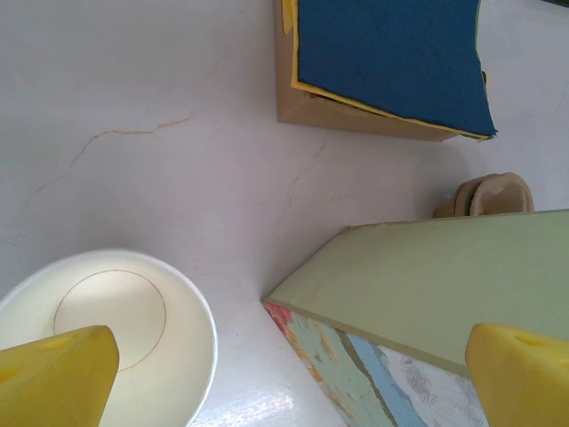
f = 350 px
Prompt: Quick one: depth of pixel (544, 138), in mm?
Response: 487

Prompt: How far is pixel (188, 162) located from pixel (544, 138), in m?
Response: 0.494

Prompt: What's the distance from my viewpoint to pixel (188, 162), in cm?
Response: 27.3

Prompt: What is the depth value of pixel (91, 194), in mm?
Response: 242

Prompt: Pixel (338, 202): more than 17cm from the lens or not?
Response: yes

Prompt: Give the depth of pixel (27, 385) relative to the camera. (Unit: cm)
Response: 6.4

